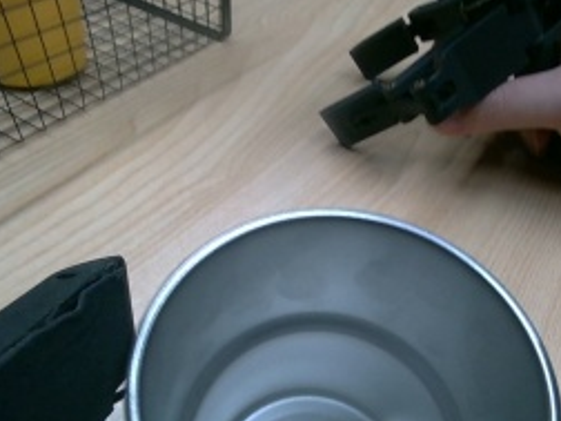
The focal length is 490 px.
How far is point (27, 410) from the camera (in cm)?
6.2
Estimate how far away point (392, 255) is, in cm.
11.9
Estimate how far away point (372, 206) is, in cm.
24.6
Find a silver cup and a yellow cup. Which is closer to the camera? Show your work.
Silver cup: at (341, 388), depth ≈ 15.1 cm
Yellow cup: at (14, 16), depth ≈ 24.1 cm
Comparison: 15.1 < 24.1
Answer: silver cup
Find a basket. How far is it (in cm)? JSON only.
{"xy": [1, 79], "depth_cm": 25.9}
